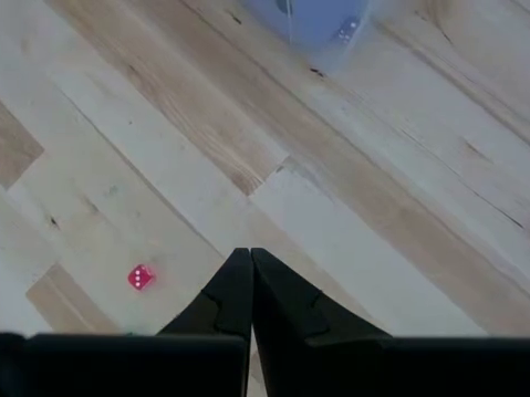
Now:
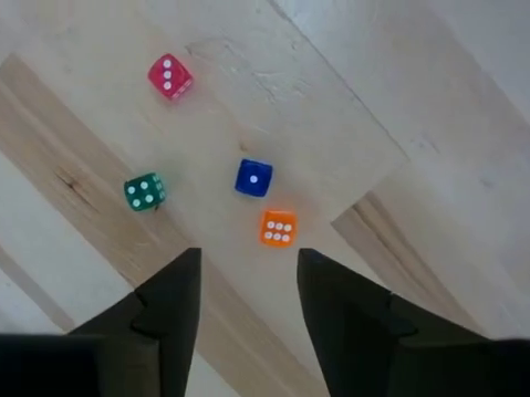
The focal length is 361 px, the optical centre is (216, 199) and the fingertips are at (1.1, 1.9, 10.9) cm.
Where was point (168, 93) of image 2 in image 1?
[138, 288]
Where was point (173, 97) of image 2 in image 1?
[140, 289]
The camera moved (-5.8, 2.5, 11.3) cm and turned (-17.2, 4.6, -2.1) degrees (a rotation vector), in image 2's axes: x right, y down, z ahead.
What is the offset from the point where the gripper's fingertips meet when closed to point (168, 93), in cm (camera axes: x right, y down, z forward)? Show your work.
Match in image 1: (138, 288)
Lens distortion: small
With the camera's turn undone = (138, 288) rotated by (17.2, -4.6, 2.1) degrees = (108, 175)
Disparity in y = 175 - 93 = 82 px
Pixels from centre = 175 - 199 = -24 px
Depth = (focal length × move down - pixels from centre × move ahead) / disparity = (361 × 2.5 - (-24) × 11.3) / 82 = (902.5 - (-271.2)) / 82 = 1173.7 / 82 = 14.3 cm
Right of the camera = (x - centre x) × depth / focal length = (168 - 216) × 14.3 / 361 = -1.9 cm
Down from the camera = (y - centre y) × depth / focal length = (93 - 199) × 14.3 / 361 = -4.2 cm
From the fingertips = (right, down, depth) - fingertips = (-1.9, -4.2, 14.3) - (1.1, 1.9, 10.9) = (-3.0, -6.1, 3.4) cm
Is that point where the fingertips would close? no
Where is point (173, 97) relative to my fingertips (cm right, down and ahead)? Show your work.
Match in image 1: (140, 289)
Lens distortion: small
With the camera's turn undone = (140, 289) rotated by (17.2, -4.6, 2.1) degrees = (110, 176)
Disparity in y = 176 - 97 = 79 px
Pixels from centre = 176 - 199 = -23 px
Depth = (focal length × move down - pixels from centre × move ahead) / disparity = (361 × 2.5 - (-23) × 11.3) / 79 = (902.5 - (-259.9)) / 79 = 1162.4 / 79 = 14.7 cm
Right of the camera = (x - centre x) × depth / focal length = (173 - 216) × 14.7 / 361 = -1.8 cm
Down from the camera = (y - centre y) × depth / focal length = (97 - 199) × 14.7 / 361 = -4.2 cm
From the fingertips = (right, down, depth) - fingertips = (-1.8, -4.2, 14.7) - (1.1, 1.9, 10.9) = (-2.9, -6.1, 3.8) cm
Is that point where the fingertips would close? no
